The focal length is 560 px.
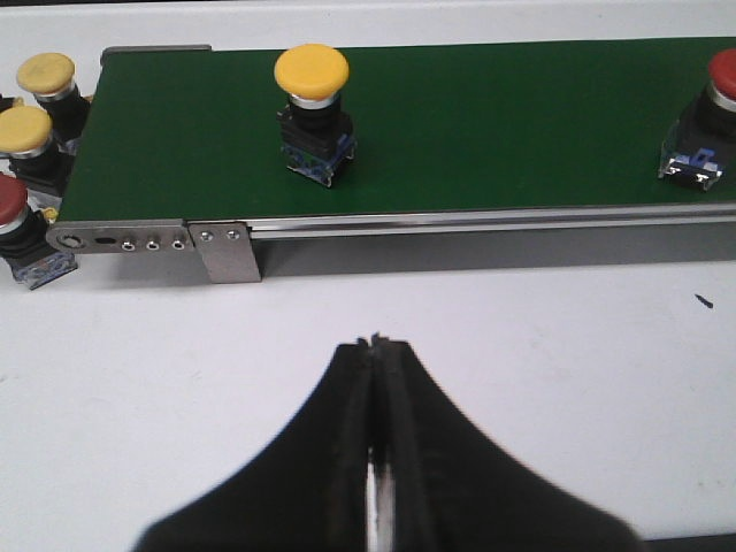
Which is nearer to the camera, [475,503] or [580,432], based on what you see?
[475,503]

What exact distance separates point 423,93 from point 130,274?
0.772 ft

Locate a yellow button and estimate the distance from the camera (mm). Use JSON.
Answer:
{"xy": [312, 109], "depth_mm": 300}

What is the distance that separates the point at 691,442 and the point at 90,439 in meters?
0.350

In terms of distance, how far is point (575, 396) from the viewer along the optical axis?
1.136ft

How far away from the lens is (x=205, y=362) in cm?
35.5

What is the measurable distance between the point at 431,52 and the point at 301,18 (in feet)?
0.604

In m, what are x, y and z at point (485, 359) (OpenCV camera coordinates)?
(0.074, 0.069, 0.359)

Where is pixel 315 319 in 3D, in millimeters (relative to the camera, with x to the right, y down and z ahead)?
(-35, 45, 372)

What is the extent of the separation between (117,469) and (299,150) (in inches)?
8.22

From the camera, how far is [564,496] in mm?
64

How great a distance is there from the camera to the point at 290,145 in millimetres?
329

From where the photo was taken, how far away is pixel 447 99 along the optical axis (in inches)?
15.14

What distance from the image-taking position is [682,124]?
333 mm

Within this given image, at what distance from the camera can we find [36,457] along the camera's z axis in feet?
1.063

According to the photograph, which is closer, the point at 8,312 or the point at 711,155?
the point at 711,155

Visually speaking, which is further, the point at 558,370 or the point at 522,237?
the point at 522,237

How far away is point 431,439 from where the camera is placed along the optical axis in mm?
78
